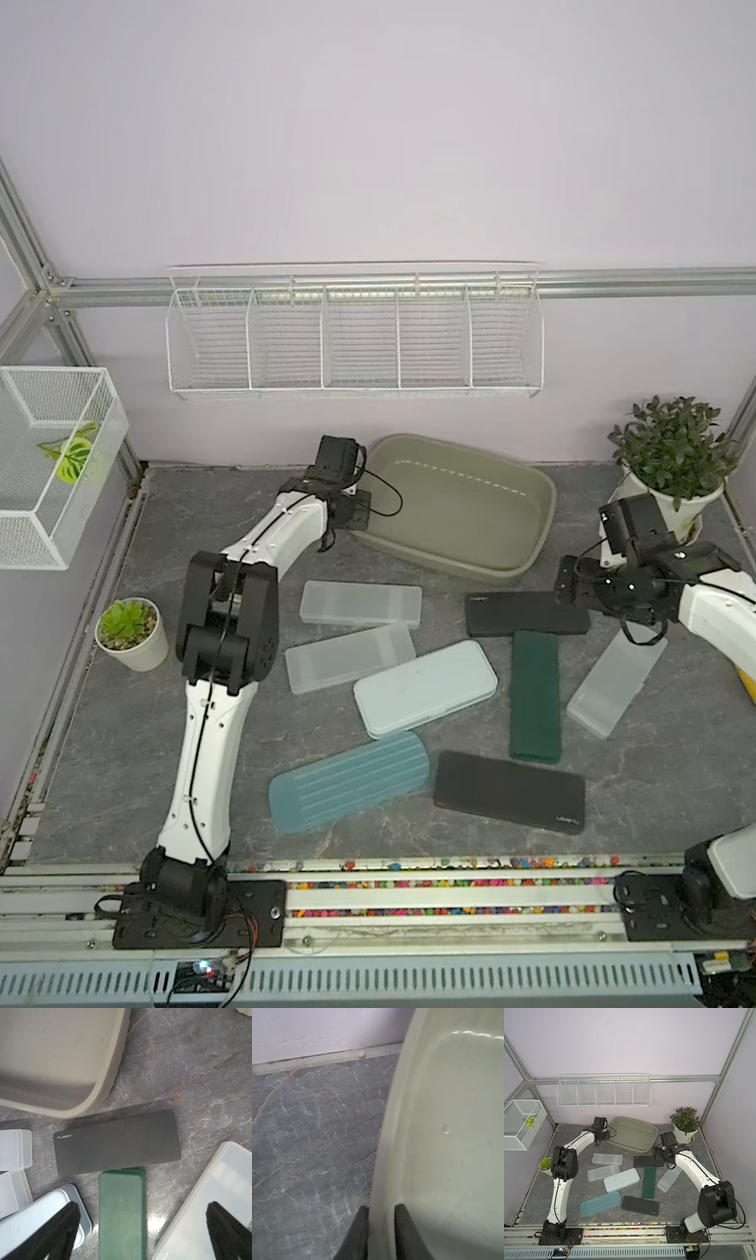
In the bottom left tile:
Input: The green case located at (121,1215) — left of the gripper or not? (Y/N)
Output: Y
Input: Give the straight-line distance between the pale-blue case located at (32,1221) and the tool tip.
Output: 22.9 cm
Input: Tell me the distance between the camera and the green case located at (121,1215).
Output: 20.0 cm
